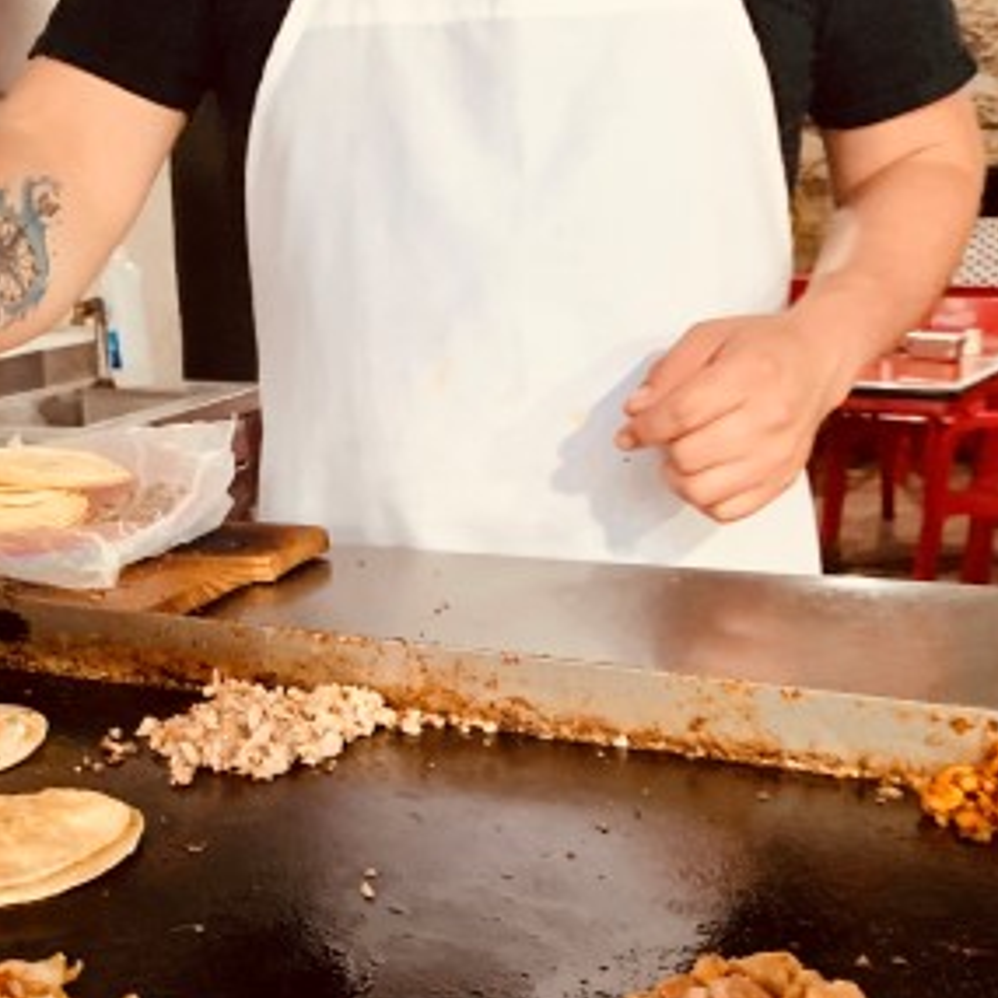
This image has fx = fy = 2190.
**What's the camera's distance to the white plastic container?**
Around 242.6 cm.

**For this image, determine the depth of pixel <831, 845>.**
Around 95.5 cm.

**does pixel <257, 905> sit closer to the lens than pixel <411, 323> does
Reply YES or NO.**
YES.

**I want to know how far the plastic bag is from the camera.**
Around 125.0 cm.

